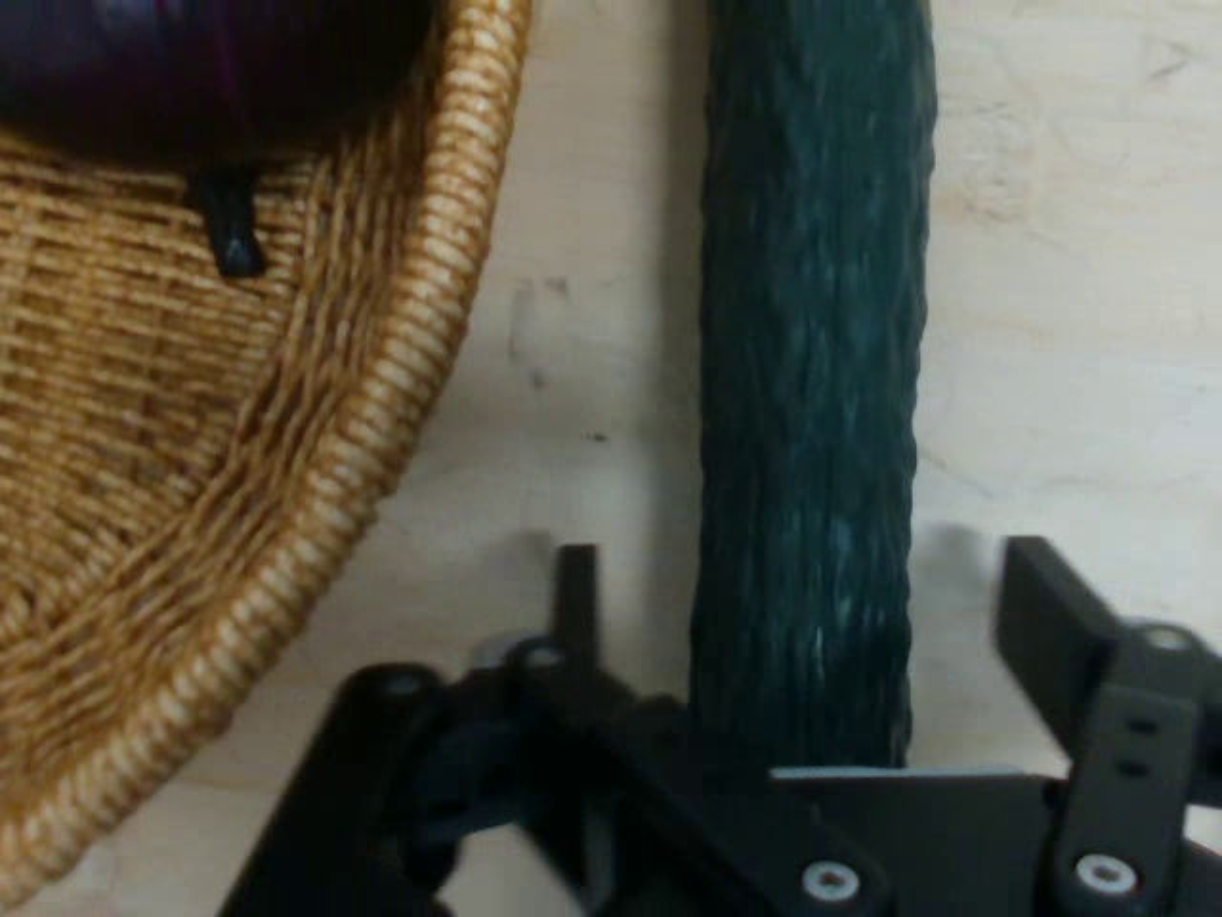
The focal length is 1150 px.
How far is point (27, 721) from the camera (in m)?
0.202
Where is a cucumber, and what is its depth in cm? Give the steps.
Location: (814, 327)
Opposite edges: (702, 377), (915, 385)
Apparent span = √((915 − 702)² + (385 − 377)²) = 213 px
Real span ≈ 3.5 cm
Distance = focal length × real span ÷ apparent span = 1150 × 3.5 ÷ 213 = 18.9 cm
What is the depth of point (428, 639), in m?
0.212
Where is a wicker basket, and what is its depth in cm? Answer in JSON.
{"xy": [287, 533], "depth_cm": 13.9}
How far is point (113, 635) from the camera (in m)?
0.205
